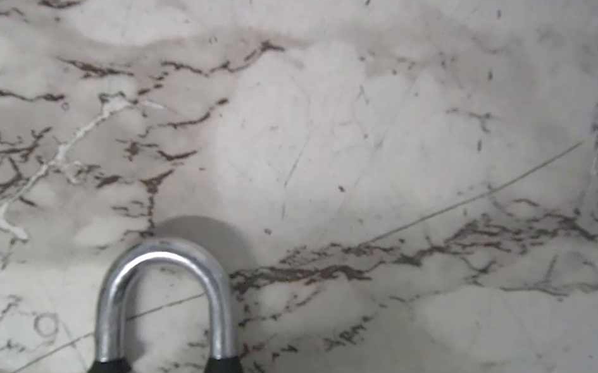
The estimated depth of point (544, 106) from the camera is 4.0 inches.
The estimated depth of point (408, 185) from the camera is 3.9 inches.
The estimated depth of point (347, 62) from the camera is 4.0 inches.
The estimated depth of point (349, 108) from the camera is 3.9 inches.
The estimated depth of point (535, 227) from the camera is 3.9 inches.
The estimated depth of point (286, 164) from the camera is 3.9 inches.
